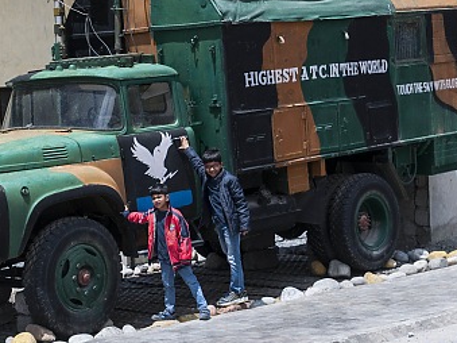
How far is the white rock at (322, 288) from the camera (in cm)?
1239.1
